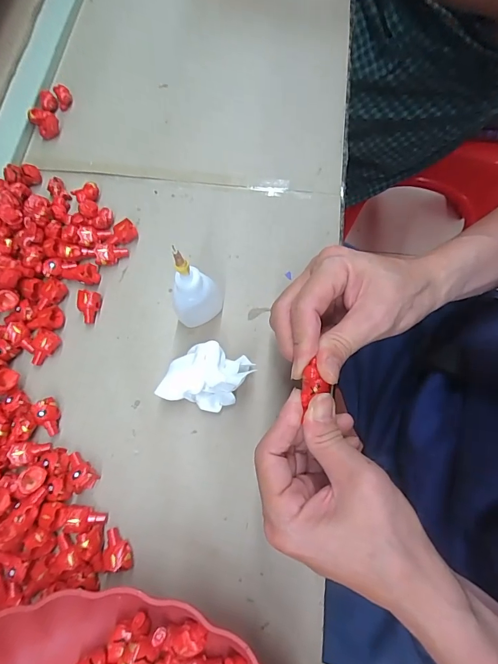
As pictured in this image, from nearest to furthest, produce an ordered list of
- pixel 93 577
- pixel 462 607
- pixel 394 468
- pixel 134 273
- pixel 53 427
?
pixel 462 607
pixel 93 577
pixel 53 427
pixel 134 273
pixel 394 468

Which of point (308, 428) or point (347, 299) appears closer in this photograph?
point (308, 428)

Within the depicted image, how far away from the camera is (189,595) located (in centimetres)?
24.0

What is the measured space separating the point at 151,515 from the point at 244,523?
63mm

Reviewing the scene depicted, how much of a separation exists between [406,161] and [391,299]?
532 mm

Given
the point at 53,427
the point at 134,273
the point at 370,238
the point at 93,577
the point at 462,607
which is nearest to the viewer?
the point at 462,607

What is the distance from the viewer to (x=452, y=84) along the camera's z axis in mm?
511

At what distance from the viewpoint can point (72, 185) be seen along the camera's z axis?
33.6 centimetres

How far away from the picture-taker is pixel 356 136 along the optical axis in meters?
0.633

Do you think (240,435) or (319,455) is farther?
(240,435)

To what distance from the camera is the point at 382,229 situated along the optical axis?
43.79 inches

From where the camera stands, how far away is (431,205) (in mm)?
1065

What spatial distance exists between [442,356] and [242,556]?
0.248m

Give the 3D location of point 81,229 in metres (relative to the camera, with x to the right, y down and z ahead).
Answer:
(-0.133, -0.081, 0.303)

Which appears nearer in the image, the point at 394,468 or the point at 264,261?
the point at 264,261

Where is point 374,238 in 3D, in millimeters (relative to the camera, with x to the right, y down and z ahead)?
(370, -277, 1128)

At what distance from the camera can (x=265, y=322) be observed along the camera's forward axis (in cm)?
29.4

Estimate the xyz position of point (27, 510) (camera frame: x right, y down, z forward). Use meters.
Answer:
(-0.139, 0.112, 0.239)

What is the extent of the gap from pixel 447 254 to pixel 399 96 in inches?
16.21

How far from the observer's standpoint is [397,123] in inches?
22.76

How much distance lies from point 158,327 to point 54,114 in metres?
0.232

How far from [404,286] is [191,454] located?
180 millimetres

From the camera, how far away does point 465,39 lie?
17.95 inches
